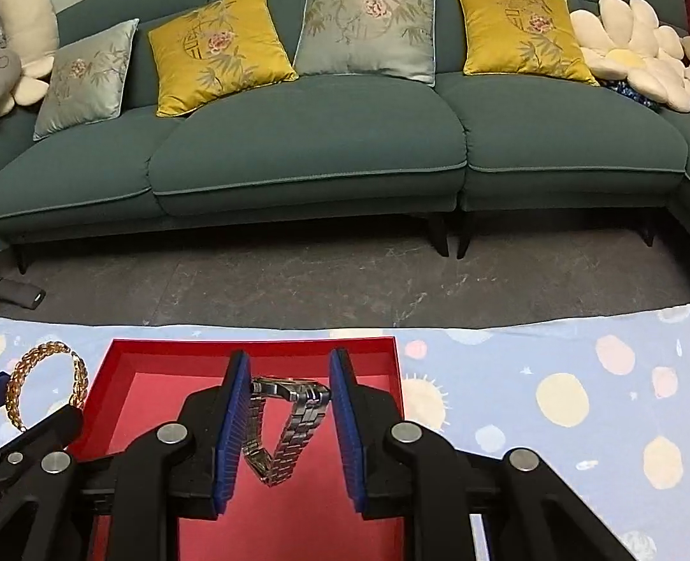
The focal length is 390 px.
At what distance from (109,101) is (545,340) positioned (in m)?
1.279

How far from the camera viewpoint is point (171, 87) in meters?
0.964

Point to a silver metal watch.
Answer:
[288,429]

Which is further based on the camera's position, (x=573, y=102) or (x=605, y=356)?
(x=573, y=102)

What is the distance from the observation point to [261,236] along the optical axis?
3.733ft

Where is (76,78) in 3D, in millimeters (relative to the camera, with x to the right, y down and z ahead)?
(-870, -669, 947)

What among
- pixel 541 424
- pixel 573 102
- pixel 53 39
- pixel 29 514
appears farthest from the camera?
pixel 53 39

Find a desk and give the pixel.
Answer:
[606, 417]

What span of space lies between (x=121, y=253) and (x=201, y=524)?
1.135m

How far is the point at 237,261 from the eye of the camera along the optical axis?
106.1cm

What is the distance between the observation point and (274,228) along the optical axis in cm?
116.3

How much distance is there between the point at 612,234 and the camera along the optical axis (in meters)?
1.024

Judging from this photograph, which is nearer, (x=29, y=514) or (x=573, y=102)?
(x=29, y=514)

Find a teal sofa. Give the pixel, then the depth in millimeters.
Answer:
(320, 149), 760 millimeters

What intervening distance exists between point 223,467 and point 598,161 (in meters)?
0.940

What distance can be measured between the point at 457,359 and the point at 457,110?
68.6cm

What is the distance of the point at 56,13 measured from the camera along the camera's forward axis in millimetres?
1061

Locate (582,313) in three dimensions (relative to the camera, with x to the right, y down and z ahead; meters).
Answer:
(0.578, 0.088, 0.824)

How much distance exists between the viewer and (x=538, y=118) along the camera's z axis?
755mm

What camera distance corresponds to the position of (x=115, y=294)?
39.02 inches
